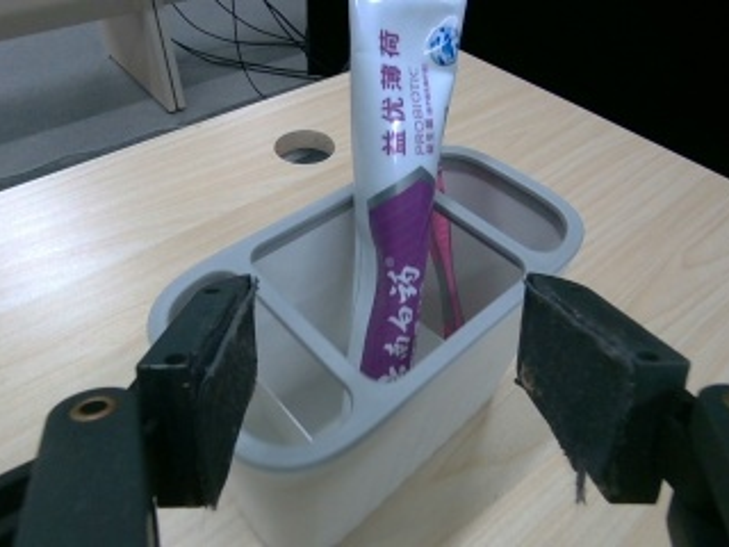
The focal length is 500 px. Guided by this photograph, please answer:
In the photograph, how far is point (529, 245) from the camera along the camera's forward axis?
0.652ft

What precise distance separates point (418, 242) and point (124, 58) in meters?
1.906

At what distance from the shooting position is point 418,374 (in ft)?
0.441

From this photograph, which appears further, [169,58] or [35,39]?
[35,39]

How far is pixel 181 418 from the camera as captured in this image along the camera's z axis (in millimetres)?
68

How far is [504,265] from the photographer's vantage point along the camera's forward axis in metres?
0.174

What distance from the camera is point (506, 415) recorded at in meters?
0.253

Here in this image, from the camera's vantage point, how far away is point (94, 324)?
0.893ft

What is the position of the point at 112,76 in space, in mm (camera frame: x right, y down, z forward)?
(-905, -708, 1742)

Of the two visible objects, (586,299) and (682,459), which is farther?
(586,299)

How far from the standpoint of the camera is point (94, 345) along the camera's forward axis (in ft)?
0.863

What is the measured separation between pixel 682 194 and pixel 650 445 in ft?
1.244

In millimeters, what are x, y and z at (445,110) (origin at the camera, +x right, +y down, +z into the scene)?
(27, -54, 164)

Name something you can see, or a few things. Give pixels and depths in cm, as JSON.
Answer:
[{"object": "grey compartmented holder", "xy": [324, 447], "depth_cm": 11.8}]

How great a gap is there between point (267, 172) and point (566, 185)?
9.02 inches

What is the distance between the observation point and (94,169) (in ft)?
1.204

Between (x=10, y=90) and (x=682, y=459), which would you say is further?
(x=10, y=90)

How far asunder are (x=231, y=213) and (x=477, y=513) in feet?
0.792
